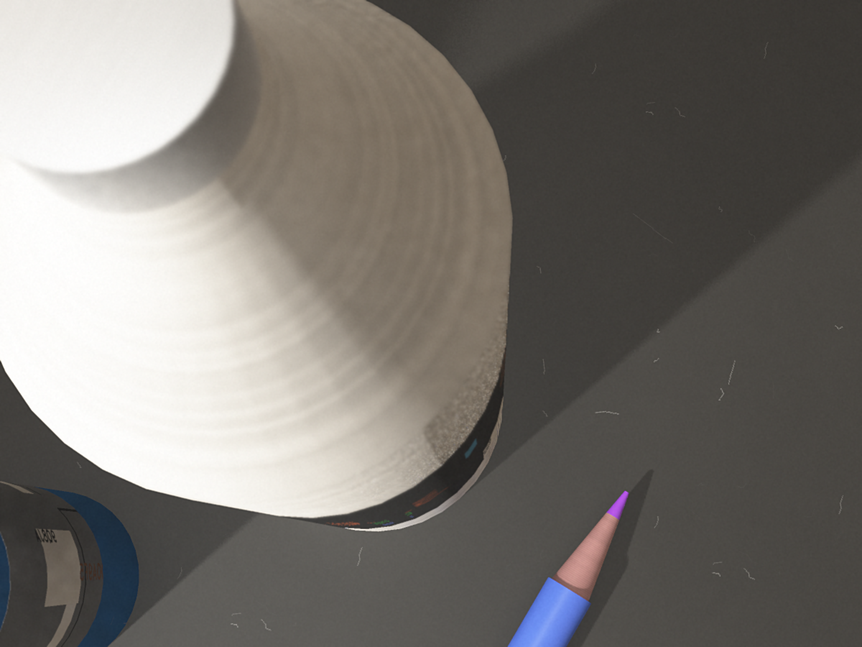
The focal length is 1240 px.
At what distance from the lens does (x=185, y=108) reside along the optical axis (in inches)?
4.84

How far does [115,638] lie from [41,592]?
94 mm

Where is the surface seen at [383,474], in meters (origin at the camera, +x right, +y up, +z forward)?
(-0.008, -0.026, 0.216)

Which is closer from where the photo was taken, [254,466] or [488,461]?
[254,466]

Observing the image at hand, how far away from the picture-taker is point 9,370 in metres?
0.198

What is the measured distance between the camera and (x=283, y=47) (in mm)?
155

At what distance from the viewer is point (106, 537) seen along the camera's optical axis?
1.310 ft

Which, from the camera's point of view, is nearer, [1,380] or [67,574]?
[67,574]

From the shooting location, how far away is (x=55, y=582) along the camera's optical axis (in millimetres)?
343

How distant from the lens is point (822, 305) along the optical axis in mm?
429

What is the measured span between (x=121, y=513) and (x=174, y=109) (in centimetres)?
32.7

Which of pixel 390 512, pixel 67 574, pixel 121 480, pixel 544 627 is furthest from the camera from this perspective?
pixel 121 480

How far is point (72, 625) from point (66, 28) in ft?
0.901

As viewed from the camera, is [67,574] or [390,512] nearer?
[390,512]

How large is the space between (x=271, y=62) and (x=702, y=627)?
31.4 centimetres

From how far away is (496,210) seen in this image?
0.195 meters

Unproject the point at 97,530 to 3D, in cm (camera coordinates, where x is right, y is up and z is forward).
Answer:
(-10.6, -6.5, 39.4)

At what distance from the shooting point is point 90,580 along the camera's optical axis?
37.2cm

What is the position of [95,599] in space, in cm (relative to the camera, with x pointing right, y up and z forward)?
(-10.2, -8.4, 37.8)

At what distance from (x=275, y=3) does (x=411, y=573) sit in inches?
11.02

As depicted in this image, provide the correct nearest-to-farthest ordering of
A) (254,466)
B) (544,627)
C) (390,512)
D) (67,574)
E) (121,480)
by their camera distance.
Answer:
(254,466) < (390,512) < (67,574) < (544,627) < (121,480)

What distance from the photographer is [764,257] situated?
43.3cm

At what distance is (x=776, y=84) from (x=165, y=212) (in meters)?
0.349
